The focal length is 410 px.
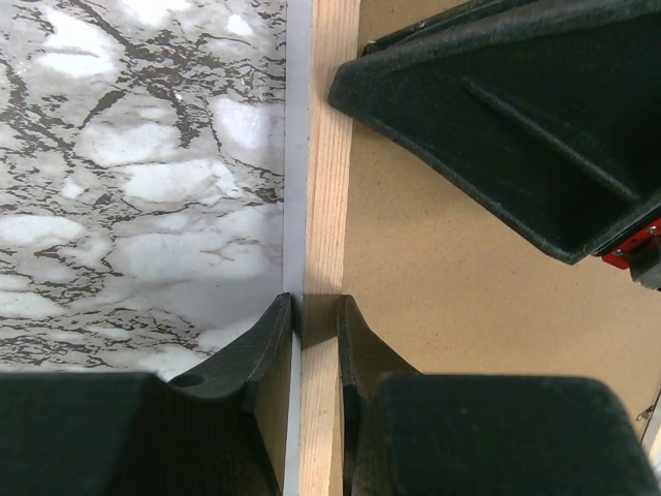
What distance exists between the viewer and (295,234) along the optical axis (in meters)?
0.14

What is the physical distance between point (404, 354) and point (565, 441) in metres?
0.16

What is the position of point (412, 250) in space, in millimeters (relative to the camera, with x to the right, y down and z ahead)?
(32, -1, 166)

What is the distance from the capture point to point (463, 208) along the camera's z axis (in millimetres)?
171

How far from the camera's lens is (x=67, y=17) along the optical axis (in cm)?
10.2

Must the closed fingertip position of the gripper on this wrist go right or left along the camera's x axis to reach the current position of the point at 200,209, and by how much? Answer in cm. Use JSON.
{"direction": "left", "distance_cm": 3.7}

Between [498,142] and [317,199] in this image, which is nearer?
[498,142]

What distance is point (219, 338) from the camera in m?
0.15

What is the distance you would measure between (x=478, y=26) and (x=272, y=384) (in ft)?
0.30

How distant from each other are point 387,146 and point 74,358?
12.7 centimetres

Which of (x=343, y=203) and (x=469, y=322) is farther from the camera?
(x=469, y=322)

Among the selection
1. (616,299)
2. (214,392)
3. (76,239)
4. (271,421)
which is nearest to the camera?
(214,392)

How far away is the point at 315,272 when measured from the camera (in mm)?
135

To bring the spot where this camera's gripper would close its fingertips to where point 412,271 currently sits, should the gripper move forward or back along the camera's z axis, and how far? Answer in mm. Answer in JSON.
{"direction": "forward", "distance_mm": 21}

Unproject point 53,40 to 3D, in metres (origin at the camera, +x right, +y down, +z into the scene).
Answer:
(-0.072, -0.054, 0.103)

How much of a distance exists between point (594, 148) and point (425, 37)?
1.85 inches

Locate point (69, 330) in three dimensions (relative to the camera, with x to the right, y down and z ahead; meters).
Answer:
(-0.084, 0.024, 0.127)

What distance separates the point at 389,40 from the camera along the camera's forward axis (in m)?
0.12

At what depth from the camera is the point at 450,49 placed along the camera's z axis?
0.09 m

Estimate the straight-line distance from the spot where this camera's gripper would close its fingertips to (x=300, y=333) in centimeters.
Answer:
1.3

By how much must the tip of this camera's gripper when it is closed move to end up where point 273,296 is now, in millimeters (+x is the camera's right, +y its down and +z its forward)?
(-16, -2, 6)

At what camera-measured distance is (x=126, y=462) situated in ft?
0.11

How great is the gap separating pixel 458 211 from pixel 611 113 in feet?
0.28

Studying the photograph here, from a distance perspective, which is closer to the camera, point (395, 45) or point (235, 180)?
point (395, 45)

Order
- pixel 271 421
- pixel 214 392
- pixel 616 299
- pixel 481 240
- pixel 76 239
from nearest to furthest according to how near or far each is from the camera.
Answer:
pixel 214 392
pixel 271 421
pixel 76 239
pixel 481 240
pixel 616 299

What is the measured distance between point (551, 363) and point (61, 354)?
255 mm

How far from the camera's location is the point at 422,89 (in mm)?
100
